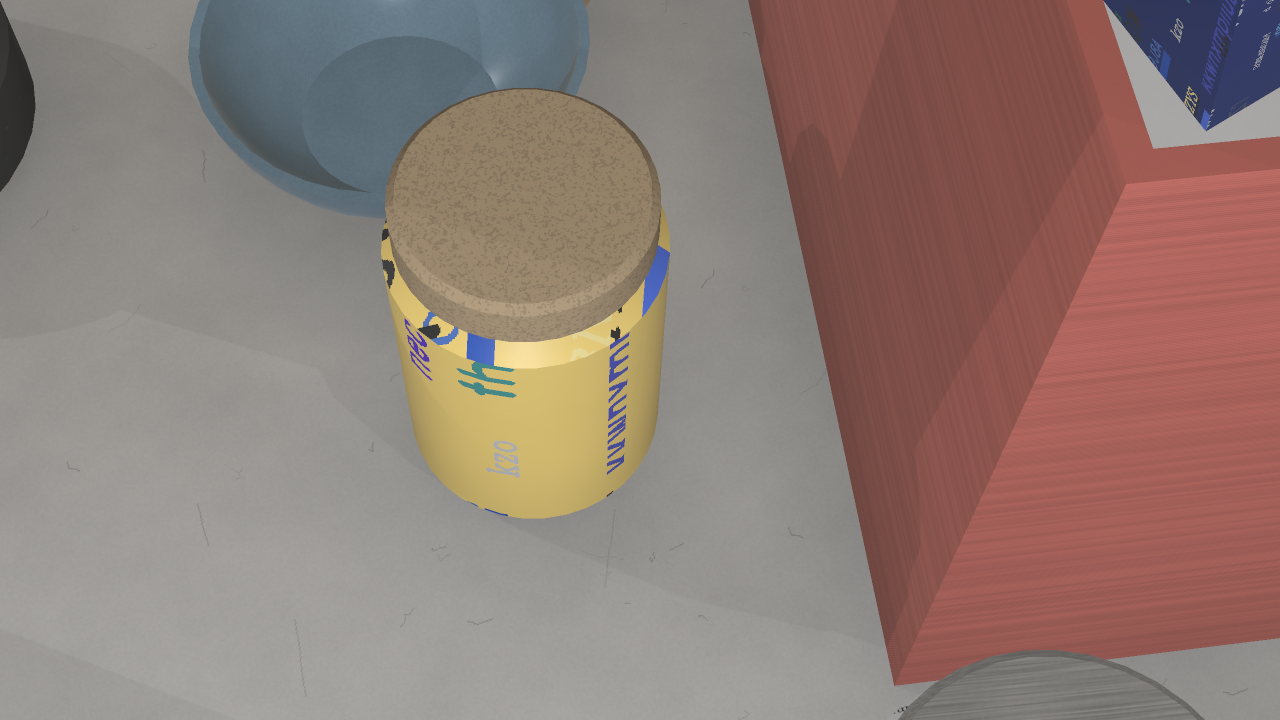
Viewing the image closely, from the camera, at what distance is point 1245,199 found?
0.860 ft

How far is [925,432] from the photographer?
386mm

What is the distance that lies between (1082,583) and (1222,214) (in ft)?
0.500

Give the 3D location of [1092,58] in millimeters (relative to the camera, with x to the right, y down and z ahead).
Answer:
(68, -45, 265)

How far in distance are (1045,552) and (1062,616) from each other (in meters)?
0.045

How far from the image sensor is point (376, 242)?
19.94 inches

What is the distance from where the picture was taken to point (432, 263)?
1.241 ft

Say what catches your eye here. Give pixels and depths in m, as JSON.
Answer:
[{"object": "bowl", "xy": [365, 79], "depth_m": 0.530}]

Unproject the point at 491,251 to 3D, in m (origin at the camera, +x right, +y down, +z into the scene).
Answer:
(-0.032, -0.023, 0.380)

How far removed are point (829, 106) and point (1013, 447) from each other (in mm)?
147

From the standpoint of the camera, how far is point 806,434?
18.90 inches

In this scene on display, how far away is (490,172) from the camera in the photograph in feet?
1.280

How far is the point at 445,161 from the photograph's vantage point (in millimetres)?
391

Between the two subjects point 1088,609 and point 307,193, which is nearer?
point 1088,609

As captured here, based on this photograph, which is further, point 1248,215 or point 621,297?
point 621,297

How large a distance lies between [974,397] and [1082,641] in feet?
0.387

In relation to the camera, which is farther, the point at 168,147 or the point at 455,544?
the point at 168,147

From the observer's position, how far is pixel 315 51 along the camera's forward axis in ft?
1.738
